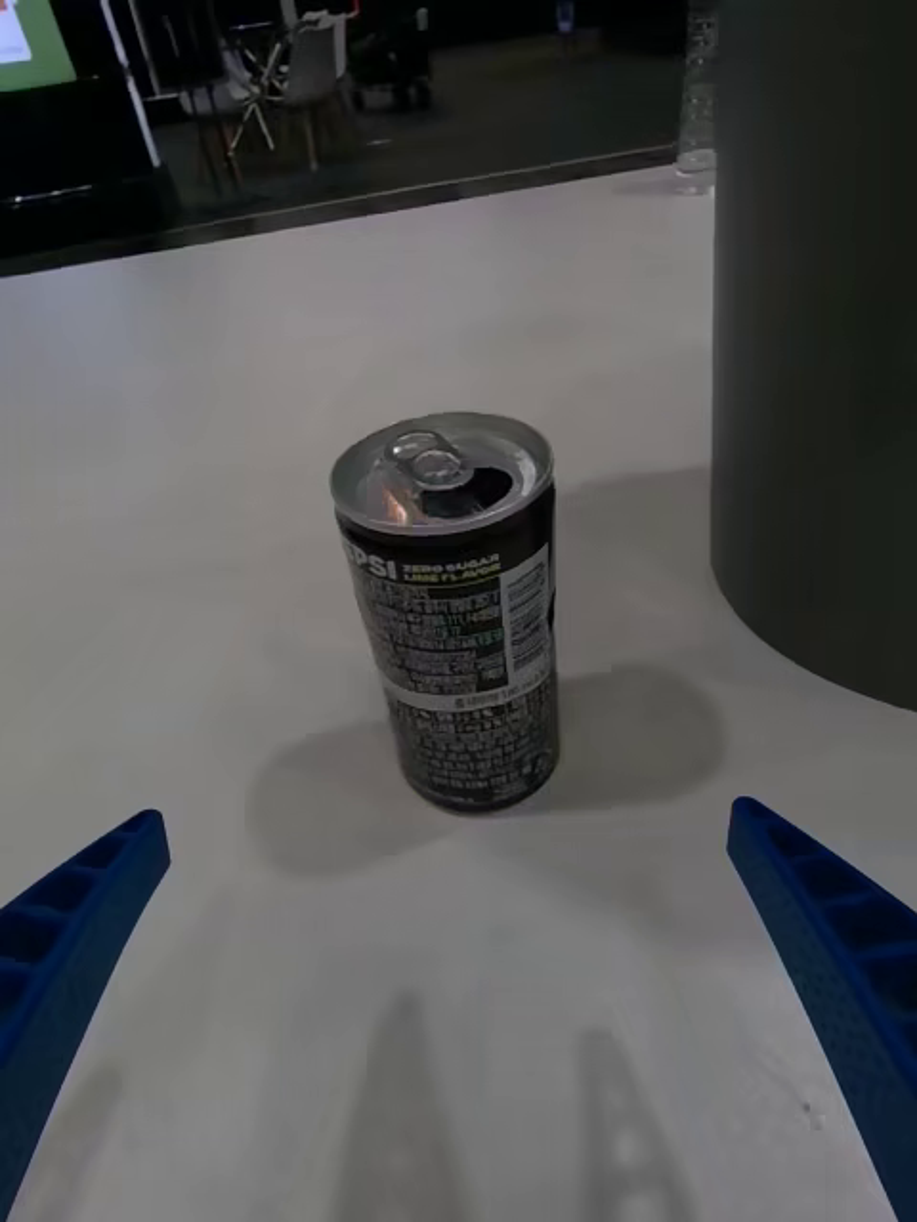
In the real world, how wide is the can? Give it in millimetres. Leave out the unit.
48
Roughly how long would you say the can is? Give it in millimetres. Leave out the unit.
114
